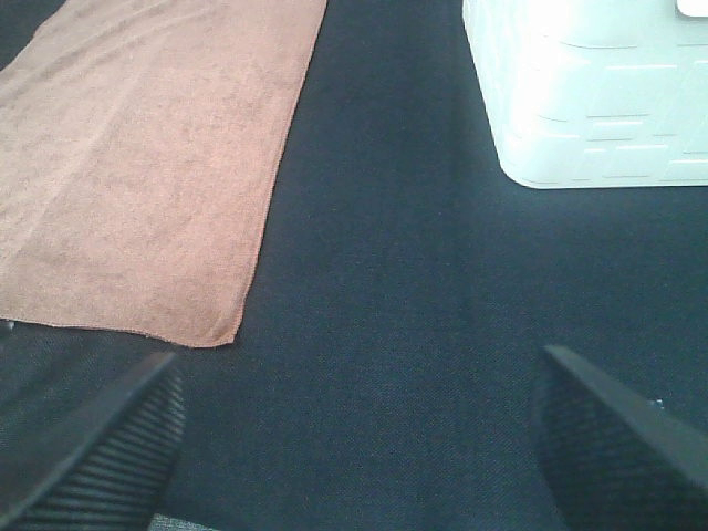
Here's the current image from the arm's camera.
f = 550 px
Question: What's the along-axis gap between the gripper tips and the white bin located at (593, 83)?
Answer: 299 millimeters

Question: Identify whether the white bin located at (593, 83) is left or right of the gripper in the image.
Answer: right

